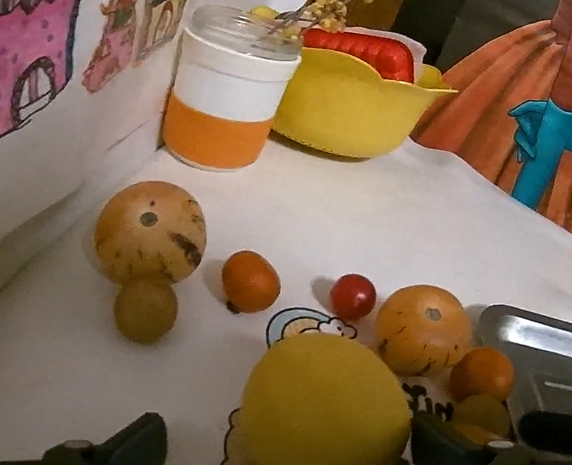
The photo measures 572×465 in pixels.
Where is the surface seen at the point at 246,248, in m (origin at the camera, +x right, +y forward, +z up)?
(-0.023, 0.264, -0.009)

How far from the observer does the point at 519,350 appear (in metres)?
0.266

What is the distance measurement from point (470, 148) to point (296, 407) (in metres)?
0.753

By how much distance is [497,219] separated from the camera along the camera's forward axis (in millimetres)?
446

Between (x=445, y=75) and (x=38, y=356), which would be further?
(x=445, y=75)

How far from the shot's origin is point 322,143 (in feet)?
1.299

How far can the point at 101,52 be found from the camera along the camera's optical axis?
177mm

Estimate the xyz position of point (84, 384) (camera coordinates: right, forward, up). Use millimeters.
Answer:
(-76, 155, -55)

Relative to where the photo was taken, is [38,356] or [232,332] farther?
[232,332]

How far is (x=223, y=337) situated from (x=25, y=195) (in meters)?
0.106

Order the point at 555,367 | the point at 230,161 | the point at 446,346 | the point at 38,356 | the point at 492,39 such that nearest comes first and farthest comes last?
the point at 38,356 < the point at 446,346 < the point at 555,367 < the point at 230,161 < the point at 492,39

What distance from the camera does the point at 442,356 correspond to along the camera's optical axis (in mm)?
198

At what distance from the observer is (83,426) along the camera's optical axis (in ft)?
0.464

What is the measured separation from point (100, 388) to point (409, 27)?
2.352 ft

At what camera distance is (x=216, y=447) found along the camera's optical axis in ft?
0.504

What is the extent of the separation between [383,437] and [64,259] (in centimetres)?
16.5

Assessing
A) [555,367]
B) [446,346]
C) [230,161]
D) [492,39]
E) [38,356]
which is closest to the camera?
[38,356]

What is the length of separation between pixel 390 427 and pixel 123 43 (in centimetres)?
19.6

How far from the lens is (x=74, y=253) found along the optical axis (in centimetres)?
21.1

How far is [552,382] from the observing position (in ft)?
0.813

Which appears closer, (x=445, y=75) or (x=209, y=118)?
(x=209, y=118)

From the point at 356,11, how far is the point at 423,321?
1.411 ft

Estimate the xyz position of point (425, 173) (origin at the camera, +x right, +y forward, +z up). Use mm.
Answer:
(146, 475, 65)
